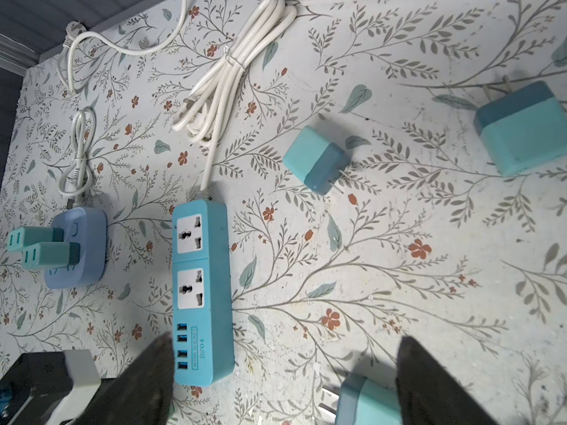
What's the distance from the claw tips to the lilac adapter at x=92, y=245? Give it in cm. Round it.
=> 38cm
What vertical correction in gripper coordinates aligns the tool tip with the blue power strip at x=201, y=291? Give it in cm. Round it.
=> down by 12cm
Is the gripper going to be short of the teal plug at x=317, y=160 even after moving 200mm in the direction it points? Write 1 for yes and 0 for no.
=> 0
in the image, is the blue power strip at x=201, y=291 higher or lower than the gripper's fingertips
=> higher
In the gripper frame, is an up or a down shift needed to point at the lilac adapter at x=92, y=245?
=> down
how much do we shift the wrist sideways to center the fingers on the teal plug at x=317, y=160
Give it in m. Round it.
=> right by 0.03m
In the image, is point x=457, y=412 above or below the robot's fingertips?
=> below
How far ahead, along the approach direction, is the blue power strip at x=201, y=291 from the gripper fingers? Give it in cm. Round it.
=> 14cm
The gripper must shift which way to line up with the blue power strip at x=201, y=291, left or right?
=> left
